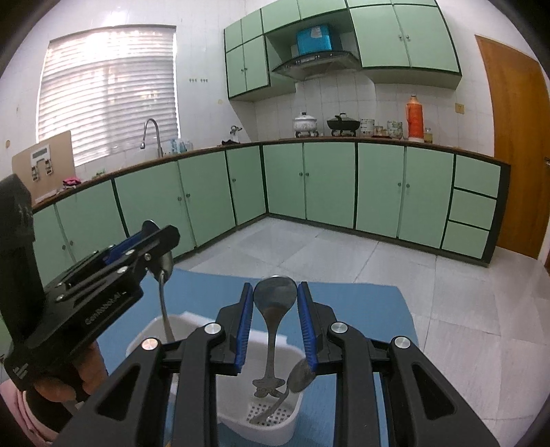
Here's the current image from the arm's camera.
How far away does the tiled floor located at 343,251 sit from the point where this was shot (inches)? Format: JSON
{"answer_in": 58}

The point at 325,395 or the blue mat located at 364,310, which one's closer? Format: JSON
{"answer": "point at 325,395"}

Please compute the straight-line distance between the point at 208,290 and the blue mat located at 364,310. Report lengths in inches. Format: JSON
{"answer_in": 12}

How far back from the point at 408,329 is the point at 435,186 along the optical axis (inches)? Format: JSON
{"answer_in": 33}

Could you estimate how far the point at 368,304 is from the camera (inches)? Format: JSON
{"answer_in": 13}

How far away from the viewer does the point at 208,290 sit (inches)? Format: JSON
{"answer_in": 16}

